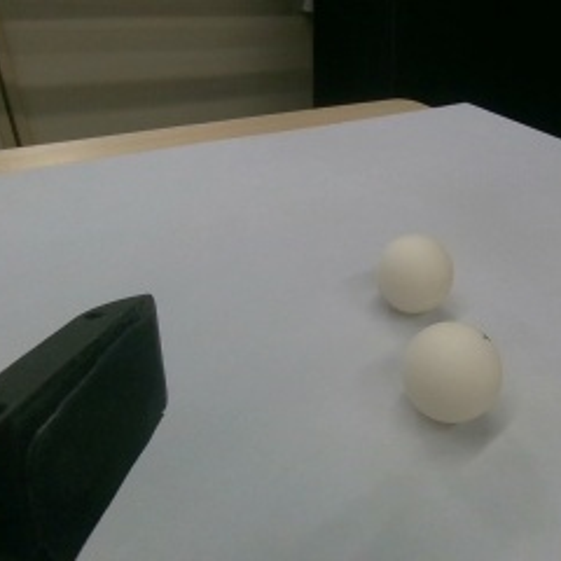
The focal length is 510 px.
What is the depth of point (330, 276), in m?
0.281
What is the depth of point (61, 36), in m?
1.226
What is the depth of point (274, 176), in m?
0.379
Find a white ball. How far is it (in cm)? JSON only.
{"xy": [449, 356], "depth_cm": 18.7}
